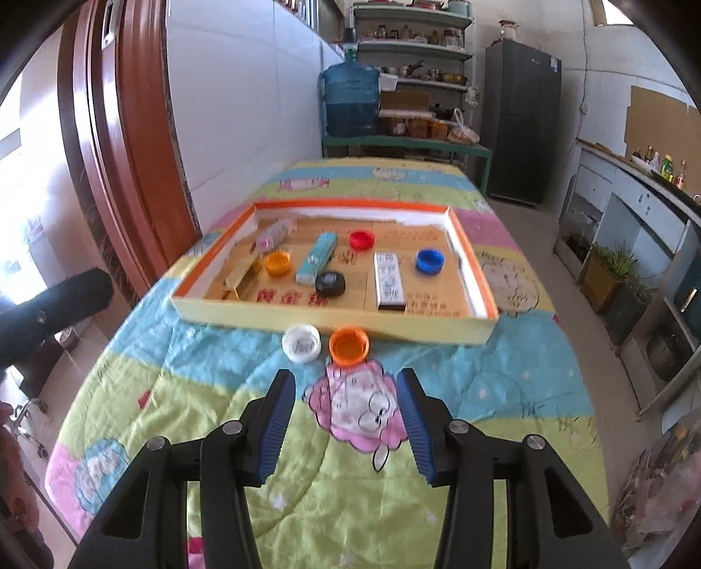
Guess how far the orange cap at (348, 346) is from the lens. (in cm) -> 21.5 centimeters
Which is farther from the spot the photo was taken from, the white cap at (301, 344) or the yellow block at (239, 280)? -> the yellow block
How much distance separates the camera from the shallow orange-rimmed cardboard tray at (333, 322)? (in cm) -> 21.5 centimeters
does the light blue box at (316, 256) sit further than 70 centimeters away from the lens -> no
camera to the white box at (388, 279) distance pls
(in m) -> 0.262 meters
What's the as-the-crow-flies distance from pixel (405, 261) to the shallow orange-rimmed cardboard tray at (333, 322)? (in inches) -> 5.3 inches
